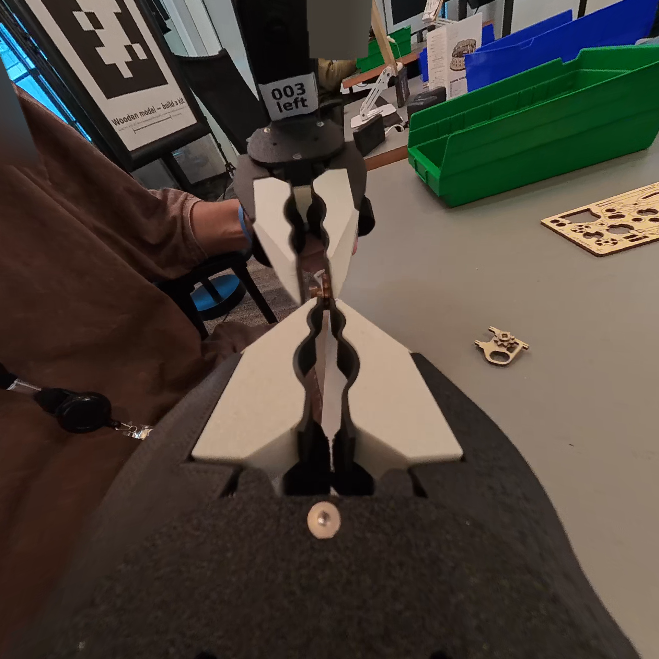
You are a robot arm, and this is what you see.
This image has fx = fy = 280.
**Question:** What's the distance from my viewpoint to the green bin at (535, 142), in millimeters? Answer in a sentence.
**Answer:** From the viewpoint of this photo, the green bin at (535, 142) is 366 millimeters away.

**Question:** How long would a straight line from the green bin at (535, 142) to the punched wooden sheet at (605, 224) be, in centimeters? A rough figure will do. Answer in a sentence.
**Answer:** Between the green bin at (535, 142) and the punched wooden sheet at (605, 224), the distance is 15 centimeters.

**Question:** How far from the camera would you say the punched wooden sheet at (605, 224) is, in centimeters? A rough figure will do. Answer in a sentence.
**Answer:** From the viewpoint of this photo, the punched wooden sheet at (605, 224) is 30 centimeters away.

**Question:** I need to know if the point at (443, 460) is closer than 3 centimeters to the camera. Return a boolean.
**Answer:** False

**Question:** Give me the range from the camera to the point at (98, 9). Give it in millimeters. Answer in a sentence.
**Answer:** The camera sees the point at (98, 9) at a depth of 419 millimeters.

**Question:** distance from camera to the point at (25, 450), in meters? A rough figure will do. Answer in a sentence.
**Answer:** The point at (25, 450) sits 0.19 meters from the camera.

